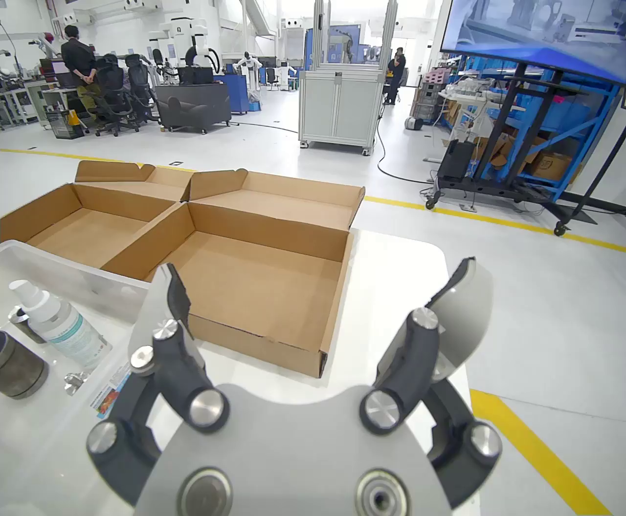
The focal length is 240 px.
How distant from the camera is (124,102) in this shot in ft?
10.30

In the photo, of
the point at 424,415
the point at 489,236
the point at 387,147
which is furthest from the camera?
the point at 387,147

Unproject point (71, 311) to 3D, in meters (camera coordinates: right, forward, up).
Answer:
(-0.252, 0.235, -0.066)

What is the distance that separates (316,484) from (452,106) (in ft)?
13.65

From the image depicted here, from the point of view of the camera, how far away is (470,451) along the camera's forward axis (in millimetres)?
59

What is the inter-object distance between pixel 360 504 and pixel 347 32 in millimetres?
3796

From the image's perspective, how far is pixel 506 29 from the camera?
1032mm

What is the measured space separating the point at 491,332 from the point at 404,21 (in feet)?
19.08

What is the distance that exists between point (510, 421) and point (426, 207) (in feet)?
4.30

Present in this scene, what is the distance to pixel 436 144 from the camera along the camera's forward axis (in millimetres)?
2880

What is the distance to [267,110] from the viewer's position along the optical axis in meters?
4.44

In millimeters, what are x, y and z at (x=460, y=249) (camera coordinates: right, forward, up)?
(875, 1296, -2)

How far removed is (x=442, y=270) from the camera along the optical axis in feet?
1.35

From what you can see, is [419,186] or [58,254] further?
[419,186]

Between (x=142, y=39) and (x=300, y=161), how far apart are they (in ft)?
15.79

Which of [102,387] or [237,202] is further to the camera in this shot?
[237,202]

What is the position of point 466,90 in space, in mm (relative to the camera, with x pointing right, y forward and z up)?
(1207, 1659, 1209)

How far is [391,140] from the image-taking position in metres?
3.00

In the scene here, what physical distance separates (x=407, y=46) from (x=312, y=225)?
5.99 metres

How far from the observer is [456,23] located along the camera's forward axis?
3.642ft

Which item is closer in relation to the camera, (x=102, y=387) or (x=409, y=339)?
(x=409, y=339)

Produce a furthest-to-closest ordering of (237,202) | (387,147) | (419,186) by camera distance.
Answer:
(387,147) > (419,186) > (237,202)

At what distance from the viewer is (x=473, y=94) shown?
161.1 cm
